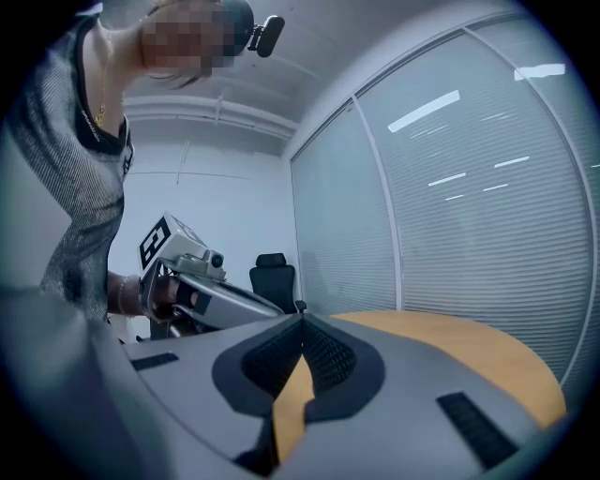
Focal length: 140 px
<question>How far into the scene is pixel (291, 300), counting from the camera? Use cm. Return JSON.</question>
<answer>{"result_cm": 150.3}</answer>
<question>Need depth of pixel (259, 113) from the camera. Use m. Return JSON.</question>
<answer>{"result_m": 1.239}</answer>
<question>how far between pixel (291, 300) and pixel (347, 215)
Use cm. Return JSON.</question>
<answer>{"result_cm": 107.6}</answer>
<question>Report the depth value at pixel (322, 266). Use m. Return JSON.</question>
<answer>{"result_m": 1.315}</answer>
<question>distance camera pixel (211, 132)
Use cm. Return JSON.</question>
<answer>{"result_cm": 150.3}</answer>
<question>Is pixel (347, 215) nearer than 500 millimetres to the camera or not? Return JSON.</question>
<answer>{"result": false}</answer>
